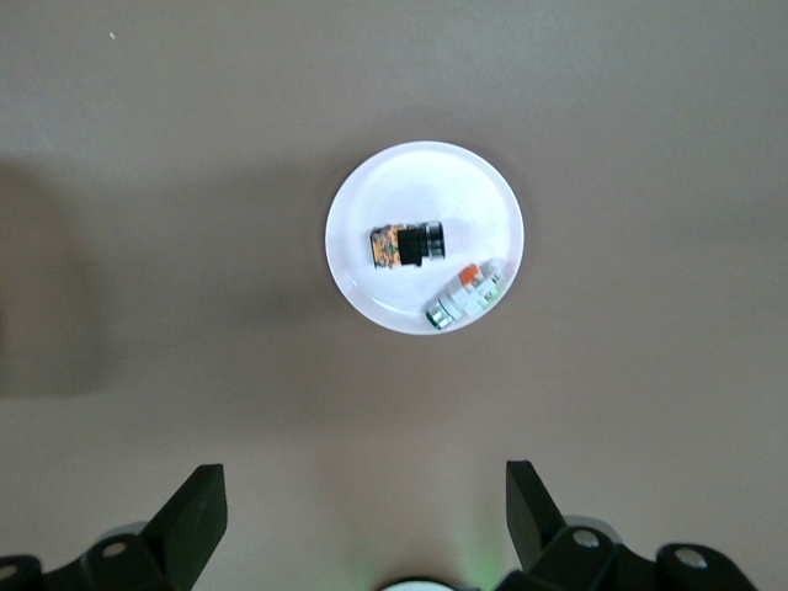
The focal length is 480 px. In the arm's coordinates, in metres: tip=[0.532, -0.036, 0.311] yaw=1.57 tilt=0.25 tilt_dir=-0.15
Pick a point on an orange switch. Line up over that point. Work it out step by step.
Orange switch: at (406, 244)
Spot straight below the gripper: (393, 249)
Error right in the image ~ 0.012 m
Error up in the image ~ 0.004 m
Image right, in the arm's axes = (cos(yaw), sin(yaw)) = (cos(1.57), sin(1.57)) = (0.001, 1.000)
Image up, in the arm's axes = (-sin(yaw), cos(yaw)) = (-1.000, 0.001)
Move = error right * image right + error up * image up = 0.012 * (0.001, 1.000) + 0.004 * (-1.000, 0.001) = (-0.004, 0.012) m
New position = tip + move = (0.532, -0.036) + (-0.004, 0.012) = (0.528, -0.024) m
Distance to move = sqrt((-0.004)**2 + 0.012**2) = 0.013 m
Lined up already (within 0.02 m)? 0.013 < 0.02, so yes
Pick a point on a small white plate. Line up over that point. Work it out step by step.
Small white plate: at (369, 291)
Spot straight below the gripper: (393, 249)
Error right in the image ~ -0.025 m
Error up in the image ~ -0.050 m
Image right, in the arm's axes = (cos(yaw), sin(yaw)) = (cos(1.57), sin(1.57)) = (0.001, 1.000)
Image up, in the arm's axes = (-sin(yaw), cos(yaw)) = (-1.000, 0.001)
Move = error right * image right + error up * image up = -0.025 * (0.001, 1.000) + (-0.050) * (-1.000, 0.001) = (0.050, -0.025) m
New position = tip + move = (0.532, -0.036) + (0.050, -0.025) = (0.582, -0.061) m
Distance to move = sqrt(0.050**2 + (-0.025)**2) = 0.056 m
Lined up already (within 0.02 m)? 0.056 >= 0.02, so no
